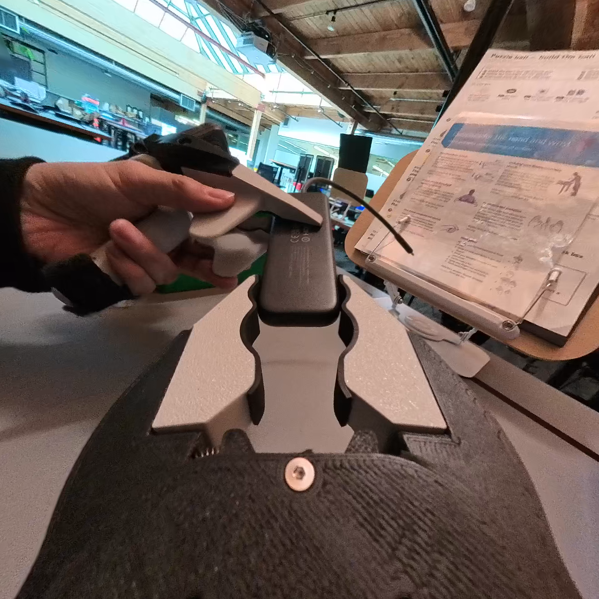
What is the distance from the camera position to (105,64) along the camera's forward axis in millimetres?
4706

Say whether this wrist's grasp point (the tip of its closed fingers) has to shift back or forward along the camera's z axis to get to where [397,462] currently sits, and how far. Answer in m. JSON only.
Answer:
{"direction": "back", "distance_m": 0.101}

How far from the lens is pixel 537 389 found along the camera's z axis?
0.409 m

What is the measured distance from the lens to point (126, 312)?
26.6 cm

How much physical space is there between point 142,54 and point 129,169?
7.151 m

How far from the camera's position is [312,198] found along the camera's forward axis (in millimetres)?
180

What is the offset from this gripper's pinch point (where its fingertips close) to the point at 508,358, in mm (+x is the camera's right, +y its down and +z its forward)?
(1847, 537, 2070)

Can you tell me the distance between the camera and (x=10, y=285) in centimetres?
15.9

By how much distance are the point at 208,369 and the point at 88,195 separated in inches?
5.72

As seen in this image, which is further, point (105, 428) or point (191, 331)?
point (191, 331)

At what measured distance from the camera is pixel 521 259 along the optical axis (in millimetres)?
320

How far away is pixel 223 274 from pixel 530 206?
0.407 m

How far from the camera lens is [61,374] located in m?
0.184

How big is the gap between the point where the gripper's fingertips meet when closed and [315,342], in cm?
19.1

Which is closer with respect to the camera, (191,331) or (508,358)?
(191,331)

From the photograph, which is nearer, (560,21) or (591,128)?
(591,128)

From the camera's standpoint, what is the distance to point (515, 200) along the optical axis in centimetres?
34.4

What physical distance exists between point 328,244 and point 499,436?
112mm

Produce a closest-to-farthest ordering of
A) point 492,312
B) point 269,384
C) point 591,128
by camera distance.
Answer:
1. point 269,384
2. point 492,312
3. point 591,128

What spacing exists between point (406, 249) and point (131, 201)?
12.92 inches

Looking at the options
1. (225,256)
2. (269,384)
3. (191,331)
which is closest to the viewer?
(191,331)

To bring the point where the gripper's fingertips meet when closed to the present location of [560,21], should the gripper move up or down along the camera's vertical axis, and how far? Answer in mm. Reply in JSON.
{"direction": "up", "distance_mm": 2414}

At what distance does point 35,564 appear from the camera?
42mm

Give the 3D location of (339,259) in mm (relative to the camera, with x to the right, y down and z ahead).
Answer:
(622, -632, 3929)

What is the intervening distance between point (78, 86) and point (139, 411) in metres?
7.275

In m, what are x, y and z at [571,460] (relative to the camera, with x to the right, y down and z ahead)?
(0.300, 0.177, 0.277)

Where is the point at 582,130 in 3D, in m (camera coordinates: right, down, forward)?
(0.378, -0.226, 0.336)
